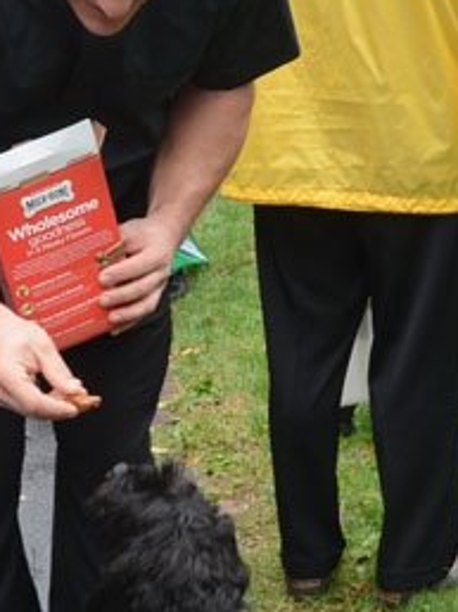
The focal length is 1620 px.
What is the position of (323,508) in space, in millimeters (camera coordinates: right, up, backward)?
(268, -571, -4551)

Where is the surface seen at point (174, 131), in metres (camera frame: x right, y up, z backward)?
(-0.11, 0.34, -3.18)

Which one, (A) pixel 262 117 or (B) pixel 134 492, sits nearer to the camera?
(B) pixel 134 492

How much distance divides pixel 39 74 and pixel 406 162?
5.12 feet

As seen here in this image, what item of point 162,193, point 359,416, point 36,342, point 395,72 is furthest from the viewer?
point 359,416

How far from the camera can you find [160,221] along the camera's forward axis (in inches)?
120

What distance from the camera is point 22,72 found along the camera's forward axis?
284cm

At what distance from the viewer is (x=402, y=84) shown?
4212mm

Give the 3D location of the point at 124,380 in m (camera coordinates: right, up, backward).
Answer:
(-0.21, -0.15, -3.27)

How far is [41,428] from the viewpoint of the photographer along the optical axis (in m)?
6.29

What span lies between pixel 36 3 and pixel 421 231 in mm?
1745

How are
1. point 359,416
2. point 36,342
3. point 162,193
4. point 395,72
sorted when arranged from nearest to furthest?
point 36,342
point 162,193
point 395,72
point 359,416

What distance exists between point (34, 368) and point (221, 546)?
1.46 ft

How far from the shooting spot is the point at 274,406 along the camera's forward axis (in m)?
4.54

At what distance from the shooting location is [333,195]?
4254 millimetres

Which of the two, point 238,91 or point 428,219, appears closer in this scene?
point 238,91

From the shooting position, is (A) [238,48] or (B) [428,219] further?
(B) [428,219]

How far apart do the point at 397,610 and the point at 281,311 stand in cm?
89

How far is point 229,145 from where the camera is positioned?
3.21 metres

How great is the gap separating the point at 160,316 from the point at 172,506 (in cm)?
70

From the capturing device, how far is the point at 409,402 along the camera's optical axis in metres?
4.39

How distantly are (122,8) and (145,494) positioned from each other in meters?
0.81

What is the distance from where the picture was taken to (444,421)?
4.42 meters
